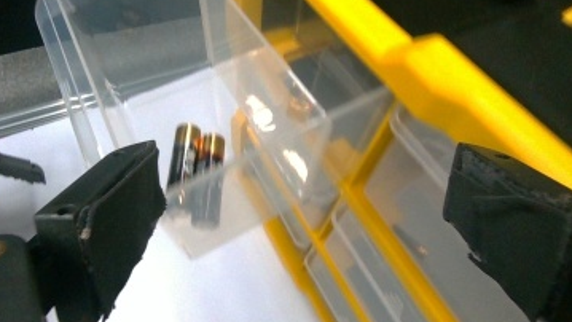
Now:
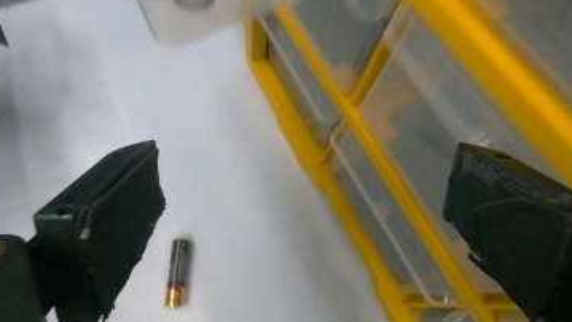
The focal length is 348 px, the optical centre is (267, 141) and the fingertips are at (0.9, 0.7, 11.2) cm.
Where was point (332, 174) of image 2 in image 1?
[309, 279]
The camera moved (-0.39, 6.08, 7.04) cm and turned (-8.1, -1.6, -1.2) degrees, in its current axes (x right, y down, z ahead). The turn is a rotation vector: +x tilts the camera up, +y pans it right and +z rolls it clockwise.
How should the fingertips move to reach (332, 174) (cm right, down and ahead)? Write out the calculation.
In image 1: (309, 279)
Lens distortion: small
Without the rotation = (309, 279) rotated by (8.1, 1.6, 1.2) degrees = (315, 226)
Shift in y = 226 − 174 = 52 px
Pixels from centre = 226 − 141 = 85 px
Depth = (focal length × move down − pixels from centre × move ahead) ÷ shift = (348 × 6.08 − 85 × 7.04) ÷ 52 = (2115.84 − 598.4) ÷ 52 = 1517.44 ÷ 52 = 29.2 cm
Right of the camera = (x − centre x) × depth ÷ focal length = (332 − 267) × 29.2 ÷ 348 = 5.5 cm
Down from the camera = (y − centre y) × depth ÷ focal length = (174 − 141) × 29.2 ÷ 348 = 2.8 cm
From the fingertips = (right, down, depth) − fingertips = (5.5, 2.8, 29.2) − (0.9, 0.7, 11.2) = (4.6, 2.1, 18.0) cm
If I closed now, would that point be between the fingertips? no
